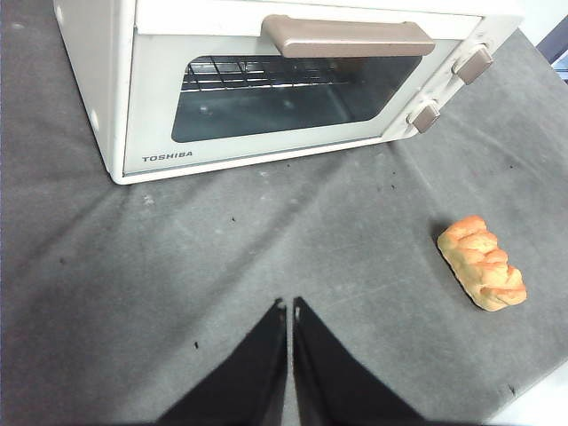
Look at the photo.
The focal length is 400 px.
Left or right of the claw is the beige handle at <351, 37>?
It's right for the beige handle at <351, 37>.
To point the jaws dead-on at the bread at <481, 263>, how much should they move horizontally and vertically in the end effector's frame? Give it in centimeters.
Move 20.1cm right and 12.7cm down.
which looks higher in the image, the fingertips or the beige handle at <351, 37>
The beige handle at <351, 37> is higher in the image.
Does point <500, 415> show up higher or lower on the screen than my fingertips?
In the photo, point <500, 415> appears lower than the fingertips.
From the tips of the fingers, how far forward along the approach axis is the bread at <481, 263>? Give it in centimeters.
Something like 26.7cm.
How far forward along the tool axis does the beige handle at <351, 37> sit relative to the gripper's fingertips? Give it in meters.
Close to 0.169m.
